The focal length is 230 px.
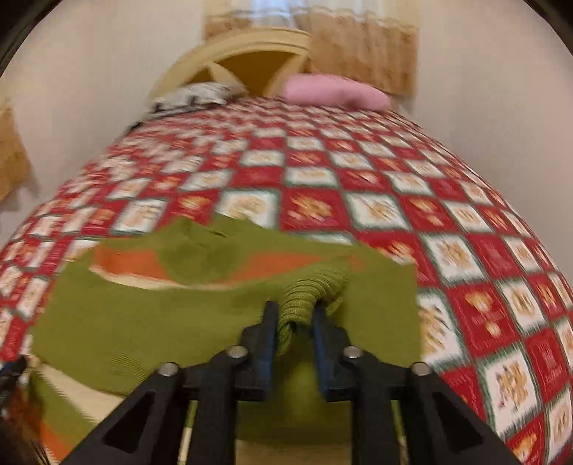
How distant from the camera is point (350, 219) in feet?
0.839

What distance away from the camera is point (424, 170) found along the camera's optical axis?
0.381 meters

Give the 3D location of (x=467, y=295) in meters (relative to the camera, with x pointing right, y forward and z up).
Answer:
(0.178, 0.165, -0.059)

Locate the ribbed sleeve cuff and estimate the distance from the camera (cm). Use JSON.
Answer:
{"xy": [312, 287], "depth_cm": 11.5}

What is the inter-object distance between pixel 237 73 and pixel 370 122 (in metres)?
0.973

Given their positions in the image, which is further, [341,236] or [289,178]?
[289,178]

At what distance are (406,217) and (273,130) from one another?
42.8cm

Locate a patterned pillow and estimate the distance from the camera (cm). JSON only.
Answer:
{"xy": [197, 94], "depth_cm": 97.4}

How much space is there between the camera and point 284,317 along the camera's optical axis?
0.103 meters

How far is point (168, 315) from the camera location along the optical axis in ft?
0.478

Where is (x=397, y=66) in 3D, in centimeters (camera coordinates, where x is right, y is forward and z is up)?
(67.7, 100.3, 105.6)

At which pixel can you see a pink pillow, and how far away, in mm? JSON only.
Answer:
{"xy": [334, 91], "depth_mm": 836}

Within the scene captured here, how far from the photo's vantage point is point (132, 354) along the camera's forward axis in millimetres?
115

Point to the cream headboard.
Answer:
(249, 50)

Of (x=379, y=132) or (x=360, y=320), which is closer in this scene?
(x=360, y=320)

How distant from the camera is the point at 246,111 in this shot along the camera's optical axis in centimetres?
82.2

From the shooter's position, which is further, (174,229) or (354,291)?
(174,229)

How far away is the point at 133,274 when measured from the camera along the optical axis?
0.182 metres

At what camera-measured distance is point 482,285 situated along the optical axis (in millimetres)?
171

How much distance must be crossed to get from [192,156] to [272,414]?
471 mm
